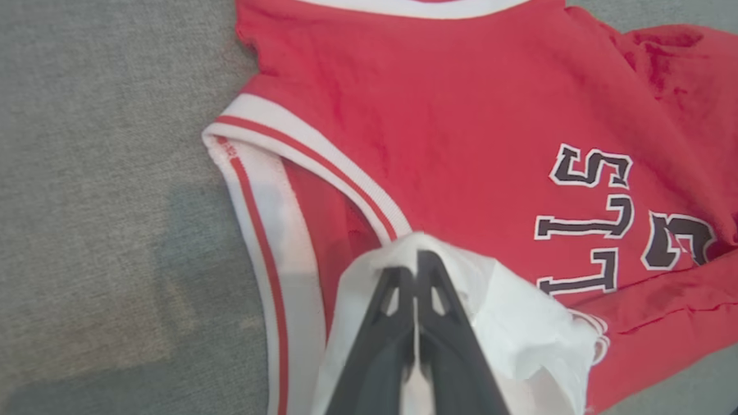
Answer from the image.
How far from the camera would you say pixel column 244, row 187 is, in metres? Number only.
0.161

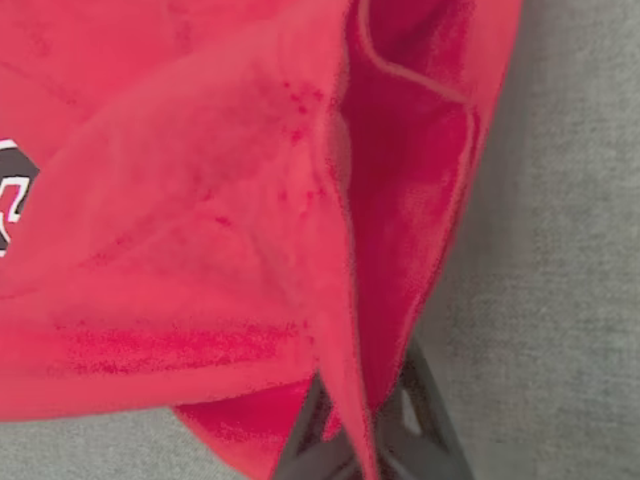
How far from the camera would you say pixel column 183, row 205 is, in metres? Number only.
0.131

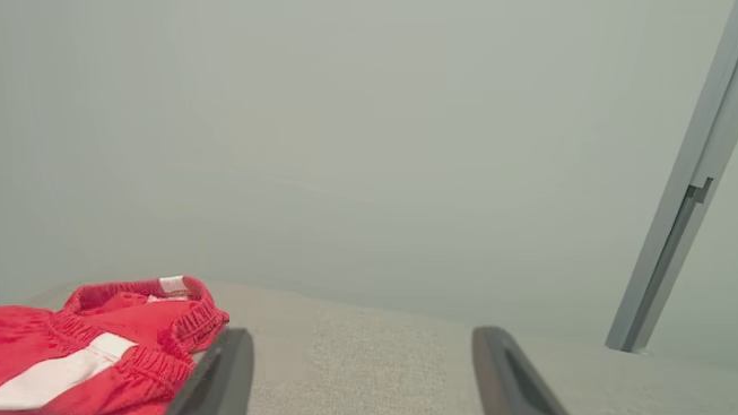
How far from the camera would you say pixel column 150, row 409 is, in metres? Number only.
0.277

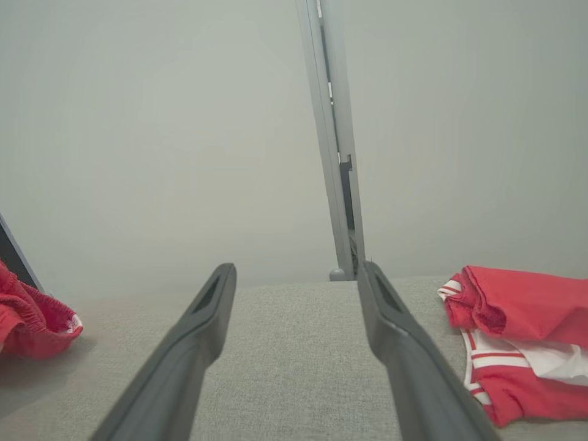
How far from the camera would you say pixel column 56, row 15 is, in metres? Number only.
0.642

